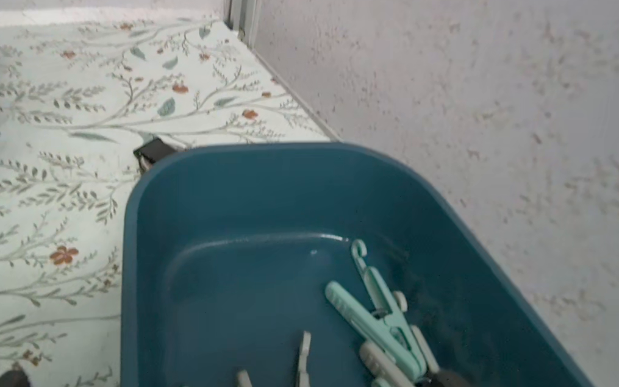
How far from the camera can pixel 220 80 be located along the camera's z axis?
0.404 meters

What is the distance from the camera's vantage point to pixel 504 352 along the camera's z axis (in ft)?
0.667

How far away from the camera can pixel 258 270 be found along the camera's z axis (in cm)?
24.7

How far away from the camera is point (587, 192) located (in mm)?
289

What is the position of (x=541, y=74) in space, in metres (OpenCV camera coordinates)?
(0.145, -0.073, 0.293)

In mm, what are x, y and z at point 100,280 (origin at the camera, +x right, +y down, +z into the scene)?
(-119, 46, 218)

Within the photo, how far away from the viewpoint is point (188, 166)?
0.212m

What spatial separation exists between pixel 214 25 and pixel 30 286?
38.5 cm

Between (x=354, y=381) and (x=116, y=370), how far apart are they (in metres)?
0.117

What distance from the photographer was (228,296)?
0.750 feet

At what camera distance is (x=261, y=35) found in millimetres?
558

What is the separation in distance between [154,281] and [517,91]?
26.5 cm

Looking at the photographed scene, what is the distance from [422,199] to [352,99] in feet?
0.715

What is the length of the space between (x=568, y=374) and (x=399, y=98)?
0.834 feet

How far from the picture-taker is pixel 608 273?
29.1 cm

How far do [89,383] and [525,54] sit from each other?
0.318 meters

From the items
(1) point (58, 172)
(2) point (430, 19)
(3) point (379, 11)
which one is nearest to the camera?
(1) point (58, 172)

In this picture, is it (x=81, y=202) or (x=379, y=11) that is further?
(x=379, y=11)

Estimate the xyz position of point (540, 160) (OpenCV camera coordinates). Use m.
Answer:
(0.148, -0.022, 0.306)

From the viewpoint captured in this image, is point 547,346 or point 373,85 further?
point 373,85

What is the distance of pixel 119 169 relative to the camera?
0.281 metres

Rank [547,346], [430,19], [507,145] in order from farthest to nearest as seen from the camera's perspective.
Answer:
1. [430,19]
2. [507,145]
3. [547,346]
